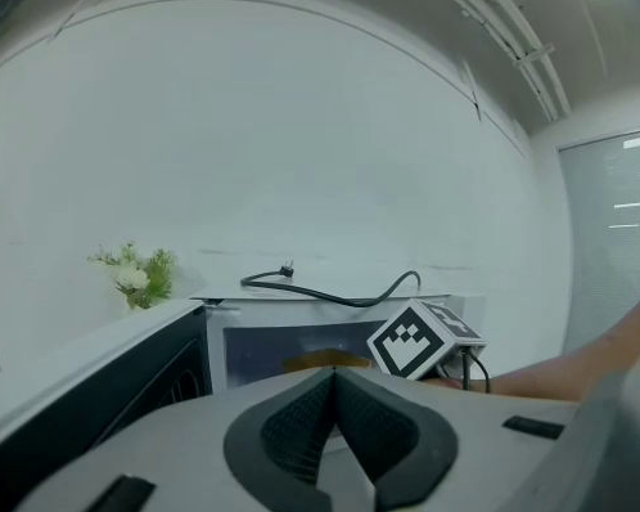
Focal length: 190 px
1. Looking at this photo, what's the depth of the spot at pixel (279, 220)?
About 544 mm from the camera.
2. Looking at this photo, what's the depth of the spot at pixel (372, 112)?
About 656 mm from the camera.
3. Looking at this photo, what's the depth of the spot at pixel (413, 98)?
About 737 mm from the camera.
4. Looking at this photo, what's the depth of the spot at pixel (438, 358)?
About 133 mm from the camera.
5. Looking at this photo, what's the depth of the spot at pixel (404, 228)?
About 666 mm from the camera.
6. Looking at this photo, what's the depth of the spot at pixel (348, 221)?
About 604 mm from the camera.
